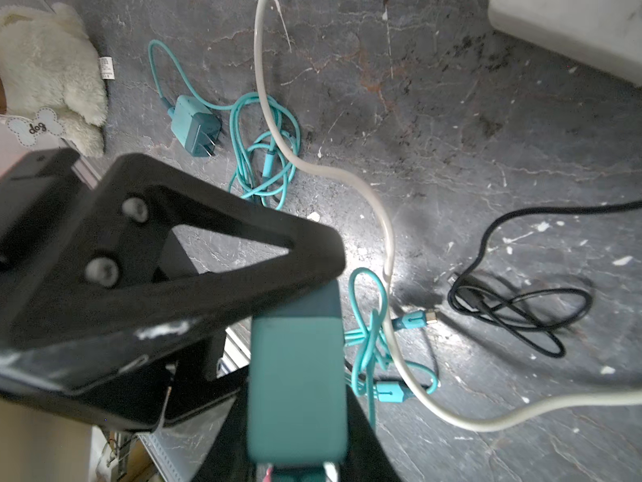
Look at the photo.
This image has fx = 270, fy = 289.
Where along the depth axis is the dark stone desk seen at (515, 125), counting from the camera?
about 16.2 centimeters
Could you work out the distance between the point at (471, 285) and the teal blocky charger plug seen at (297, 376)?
about 16.0 centimeters
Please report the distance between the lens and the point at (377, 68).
about 19.1 centimeters
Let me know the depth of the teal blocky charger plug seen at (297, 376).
about 7.6 centimeters
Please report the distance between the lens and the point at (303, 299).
about 8.3 centimeters
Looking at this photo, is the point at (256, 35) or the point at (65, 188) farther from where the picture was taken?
the point at (256, 35)
